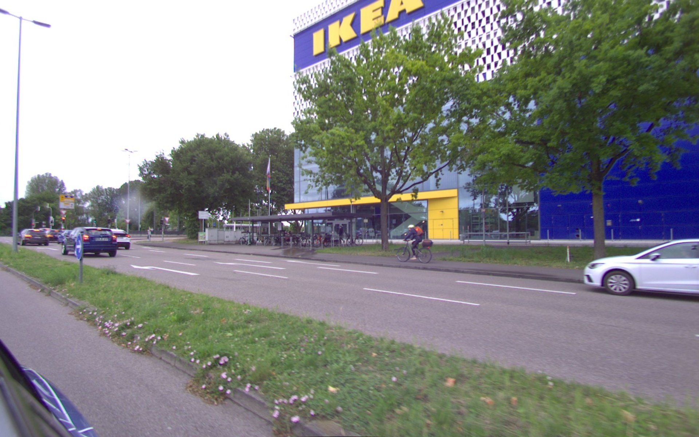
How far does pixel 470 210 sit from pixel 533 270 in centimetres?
2252

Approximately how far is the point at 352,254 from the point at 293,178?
49.2 m

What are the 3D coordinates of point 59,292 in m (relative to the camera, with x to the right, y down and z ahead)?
(-5.94, 1.52, 7.60)

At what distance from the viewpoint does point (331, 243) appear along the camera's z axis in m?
30.2

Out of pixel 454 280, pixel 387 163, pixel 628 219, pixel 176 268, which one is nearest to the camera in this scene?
pixel 454 280

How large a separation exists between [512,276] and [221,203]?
2980 centimetres

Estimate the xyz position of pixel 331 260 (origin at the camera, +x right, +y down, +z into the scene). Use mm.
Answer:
(-673, 2293, 19931)

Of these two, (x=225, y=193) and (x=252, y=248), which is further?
(x=225, y=193)

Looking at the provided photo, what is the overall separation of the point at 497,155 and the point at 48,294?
53.6 feet

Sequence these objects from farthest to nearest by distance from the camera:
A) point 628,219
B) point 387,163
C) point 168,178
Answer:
point 168,178
point 628,219
point 387,163

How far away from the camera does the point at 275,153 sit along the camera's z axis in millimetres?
70187

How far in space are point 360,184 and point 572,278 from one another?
15.8 meters

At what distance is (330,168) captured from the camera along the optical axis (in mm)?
20904

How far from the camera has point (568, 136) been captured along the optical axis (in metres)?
16.1

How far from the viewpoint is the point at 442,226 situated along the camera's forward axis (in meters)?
38.4

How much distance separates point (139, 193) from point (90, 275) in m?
32.0

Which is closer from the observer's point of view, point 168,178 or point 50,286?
point 50,286

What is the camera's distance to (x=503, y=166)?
16.4 m

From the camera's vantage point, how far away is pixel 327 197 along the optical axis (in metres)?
59.0

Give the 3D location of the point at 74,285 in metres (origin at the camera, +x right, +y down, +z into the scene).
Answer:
(-5.89, 1.45, 7.93)

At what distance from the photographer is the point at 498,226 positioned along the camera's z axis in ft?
112

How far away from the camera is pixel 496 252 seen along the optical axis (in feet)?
64.8

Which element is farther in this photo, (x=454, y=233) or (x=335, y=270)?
(x=454, y=233)
